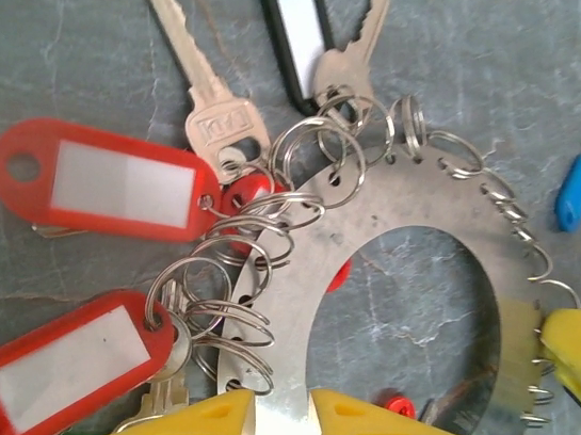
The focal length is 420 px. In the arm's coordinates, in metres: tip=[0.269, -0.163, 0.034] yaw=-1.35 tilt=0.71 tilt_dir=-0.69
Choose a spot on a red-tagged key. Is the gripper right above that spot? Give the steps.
Red-tagged key: at (23, 391)
Where the gripper would land: (234, 380)
Error right in the picture: about -0.049 m
Error up in the picture: about 0.010 m, after correcting for the viewing angle (in raw pixels, the point is below the landing spot)
Picture right, in the arm's axes = (cos(yaw), sin(yaw)) = (cos(-1.35), sin(-1.35)) = (0.219, -0.976)
Picture up, in the arm's axes = (-sin(yaw), cos(yaw)) = (0.976, 0.219)
Move = error right * picture right + error up * picture up = -0.049 * (0.219, -0.976) + 0.010 * (0.976, 0.219) = (-0.001, 0.050) m
New position = tip + move = (0.269, -0.163) + (-0.001, 0.050) = (0.268, -0.113) m
Distance to move = sqrt((-0.001)^2 + 0.050^2) = 0.050 m
Lined up (within 0.02 m)? 0.050 >= 0.02, so no
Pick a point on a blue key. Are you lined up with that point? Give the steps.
Blue key: at (576, 193)
Where the gripper would land: (234, 380)
Error right in the picture: about 0.188 m
Error up in the picture: about 0.058 m
Picture right, in the arm's axes = (cos(yaw), sin(yaw)) = (cos(-1.35), sin(-1.35)) = (0.219, -0.976)
Picture up, in the arm's axes = (-sin(yaw), cos(yaw)) = (0.976, 0.219)
Move = error right * picture right + error up * picture up = 0.188 * (0.219, -0.976) + 0.058 * (0.976, 0.219) = (0.098, -0.171) m
New position = tip + move = (0.269, -0.163) + (0.098, -0.171) = (0.367, -0.334) m
Distance to move = sqrt(0.098^2 + (-0.171)^2) = 0.197 m
Lined up (within 0.02 m)? 0.197 >= 0.02, so no
